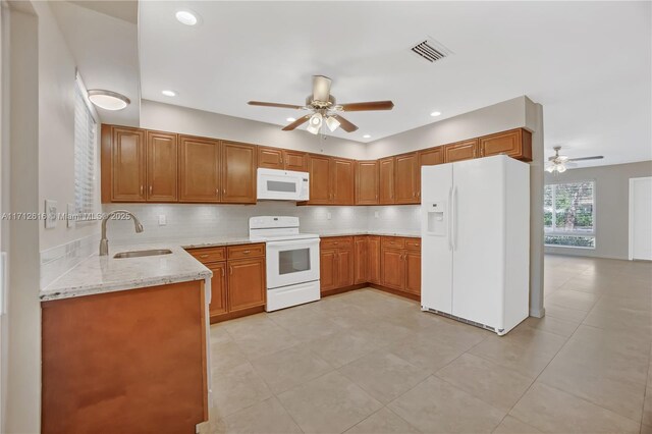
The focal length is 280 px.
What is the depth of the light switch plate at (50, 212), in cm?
131.9
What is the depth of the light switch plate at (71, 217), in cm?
169.6
